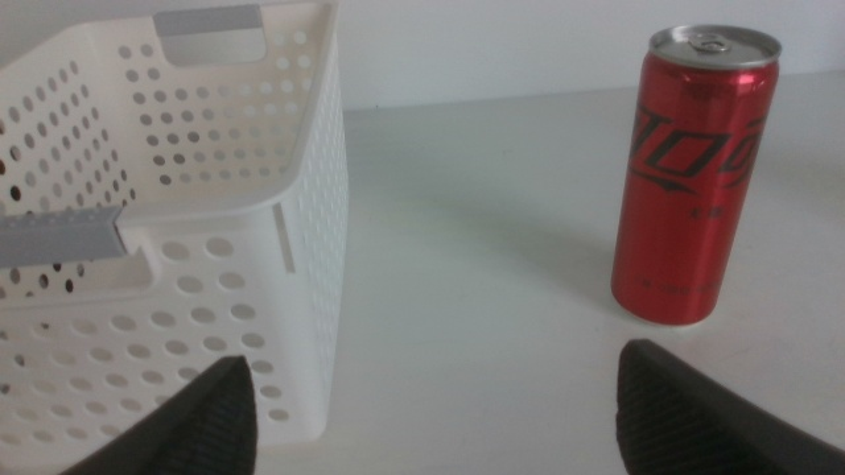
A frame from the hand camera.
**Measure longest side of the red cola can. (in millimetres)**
148

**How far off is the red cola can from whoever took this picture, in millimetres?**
241

